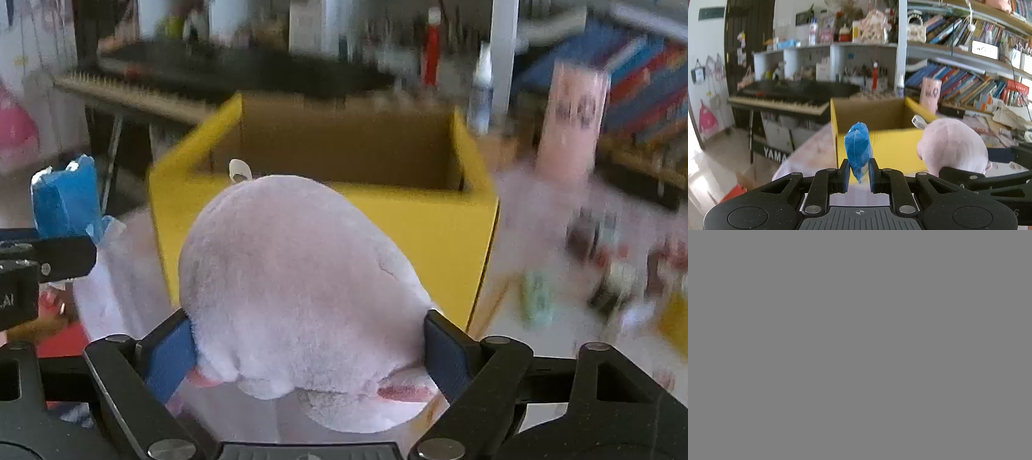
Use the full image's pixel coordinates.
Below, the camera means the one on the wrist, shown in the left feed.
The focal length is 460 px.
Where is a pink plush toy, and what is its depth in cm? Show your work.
Pixel: (304, 285)
Edge pixels: (180, 254), (423, 342)
Apparent span = √((423 − 180)² + (342 − 254)²) = 258 px
Actual span ≈ 7.4 cm
Depth = focal length × actual span / apparent span = 460 × 7.4 / 258 = 13.2 cm
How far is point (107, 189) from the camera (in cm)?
133.6
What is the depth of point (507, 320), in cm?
33.8
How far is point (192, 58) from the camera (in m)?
1.028
